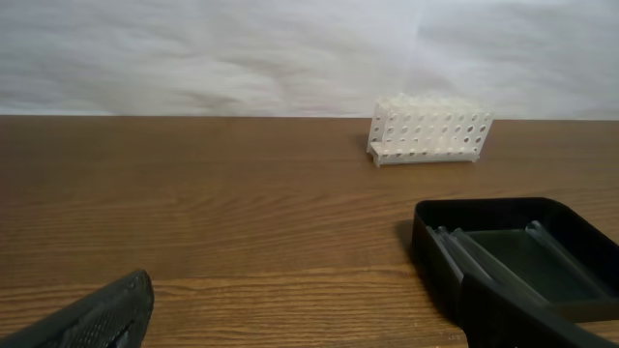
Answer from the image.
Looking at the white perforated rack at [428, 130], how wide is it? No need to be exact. 10 cm
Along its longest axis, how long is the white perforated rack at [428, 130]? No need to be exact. 18 cm
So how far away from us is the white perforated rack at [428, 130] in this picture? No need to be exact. 46 cm
